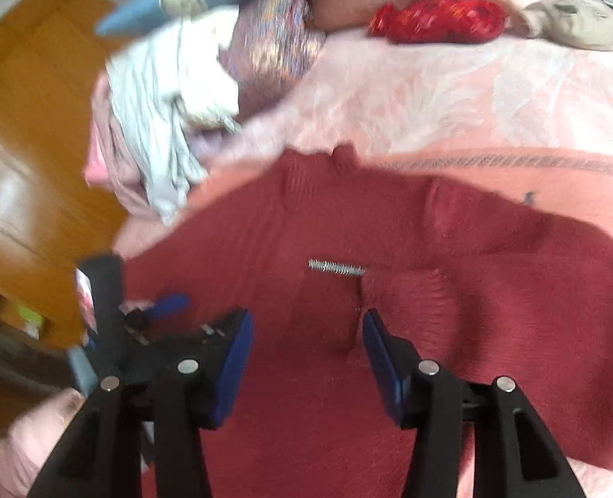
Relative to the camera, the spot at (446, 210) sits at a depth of 206 mm.
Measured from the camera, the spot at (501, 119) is 219 mm away.
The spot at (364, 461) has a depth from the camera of 159 mm.
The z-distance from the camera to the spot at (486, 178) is 210 mm.
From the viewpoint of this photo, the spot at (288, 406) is 218 mm away.
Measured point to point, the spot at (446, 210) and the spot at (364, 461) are 213 mm apart.
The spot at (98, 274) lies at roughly 150 mm from the camera.
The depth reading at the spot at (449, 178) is 213 mm.
